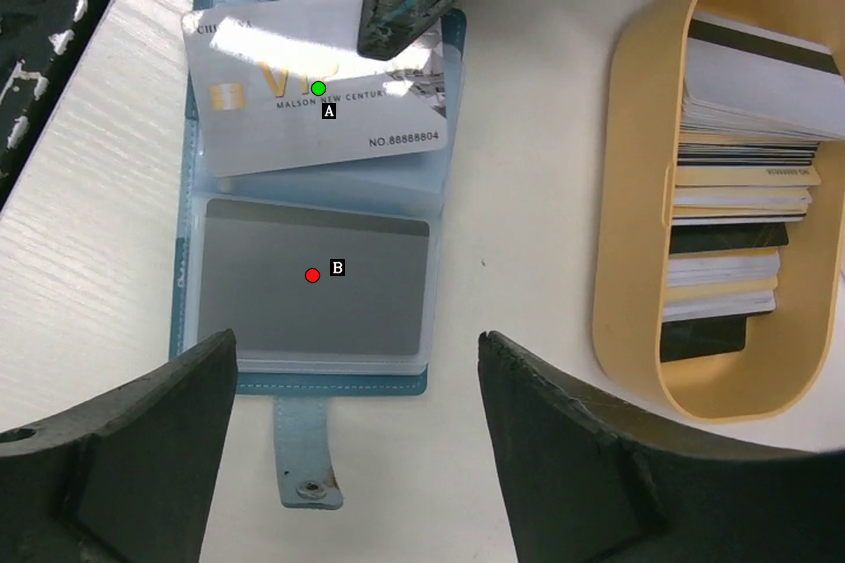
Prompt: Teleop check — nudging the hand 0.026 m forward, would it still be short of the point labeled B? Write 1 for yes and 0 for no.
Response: 1

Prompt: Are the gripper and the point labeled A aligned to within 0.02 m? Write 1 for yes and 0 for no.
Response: 0

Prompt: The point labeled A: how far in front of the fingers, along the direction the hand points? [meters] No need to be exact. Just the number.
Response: 0.09

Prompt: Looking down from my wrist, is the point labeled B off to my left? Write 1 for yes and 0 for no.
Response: 1

